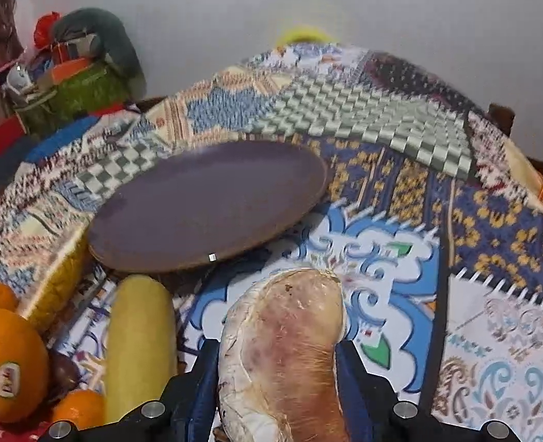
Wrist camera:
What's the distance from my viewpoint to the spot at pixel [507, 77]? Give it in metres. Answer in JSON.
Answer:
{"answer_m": 1.003}
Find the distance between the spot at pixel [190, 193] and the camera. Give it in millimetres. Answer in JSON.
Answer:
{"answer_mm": 272}
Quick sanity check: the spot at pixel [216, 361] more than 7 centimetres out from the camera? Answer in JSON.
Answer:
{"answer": true}
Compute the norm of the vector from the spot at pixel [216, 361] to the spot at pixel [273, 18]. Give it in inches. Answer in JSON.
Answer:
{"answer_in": 56.8}
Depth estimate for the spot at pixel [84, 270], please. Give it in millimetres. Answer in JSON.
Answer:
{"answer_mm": 202}
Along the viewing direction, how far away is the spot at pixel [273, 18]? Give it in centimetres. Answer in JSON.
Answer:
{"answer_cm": 119.5}
